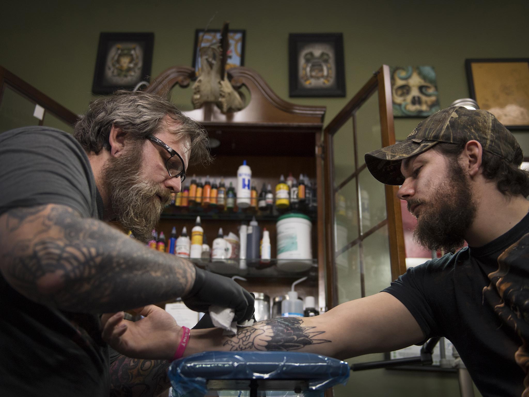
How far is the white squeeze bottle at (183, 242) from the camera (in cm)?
247.7
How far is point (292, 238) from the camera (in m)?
2.436
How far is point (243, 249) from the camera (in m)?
2.525
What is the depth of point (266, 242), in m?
2.471
